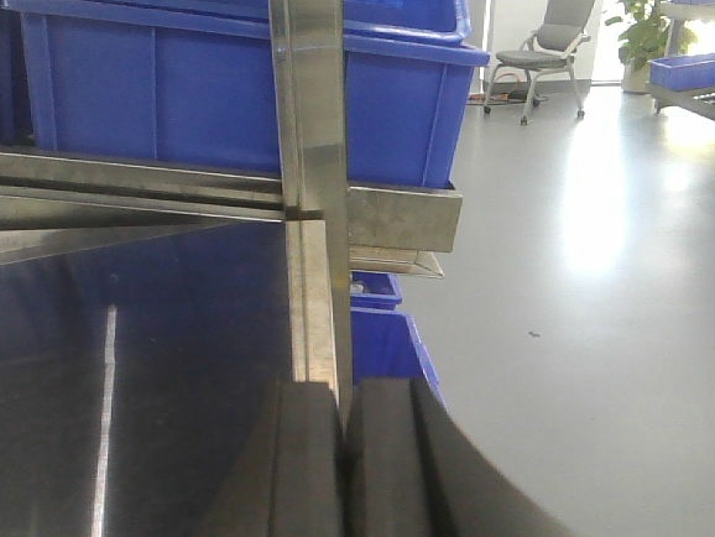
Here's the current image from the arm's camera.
**Question:** What distance separates the surface at x=413, y=64 from the camera?
**Answer:** Approx. 0.637 m.

**Question:** distance from the surface at x=274, y=423 to the surface at x=124, y=95?
**Answer:** Approx. 0.605 m.

**Question:** Compute the depth of the surface at x=124, y=95 in camera coordinates.
**Answer:** Approx. 0.624 m.

**Question:** Depth of the surface at x=274, y=423 from the viewer?
**Answer:** Approx. 0.100 m.

**Question:** Depth reading at the surface at x=366, y=171?
**Answer:** Approx. 0.680 m.

**Question:** Estimate the camera's range to the surface at x=710, y=359.
**Answer:** Approx. 1.796 m.

**Question:** What's the distance from my viewpoint to the surface at x=450, y=333?
**Answer:** Approx. 1.885 m.

**Question:** What is the distance between the camera and the surface at x=421, y=186?
**Answer:** Approx. 0.697 m.

